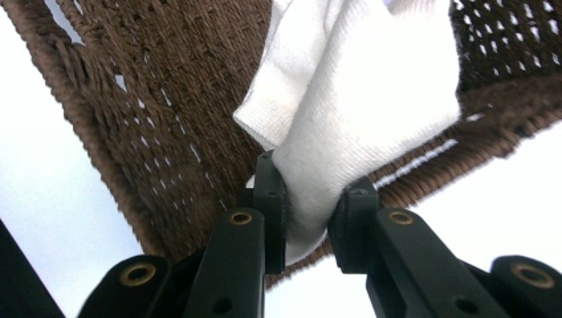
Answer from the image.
1. What distance separates the point at (304, 31) from the camera? (Unit: cm) Round it. Say it as you would aloud.
nine centimetres
2. The white cloth seen at (361, 113) — depth? (Unit: cm) Round it. Say it as you would aloud.
seven centimetres
3. How far into the scene is the point at (506, 160), counting from the camera? (Unit: cm) Round it. Say it as you would aloud.
twenty-five centimetres
4. Quick sanity check: the point at (134, 213) more than 6 centimetres out from the camera? Reply YES or NO.
YES
5. is the point at (174, 244) nearer to camera compared to the point at (162, 54)
Reply YES or NO.
YES
6. Length of the straight line joining the white cloth seen at (361, 113) and the point at (285, 304)? (Unit: cm) Round it. Say it as you would aloud.
twenty-four centimetres
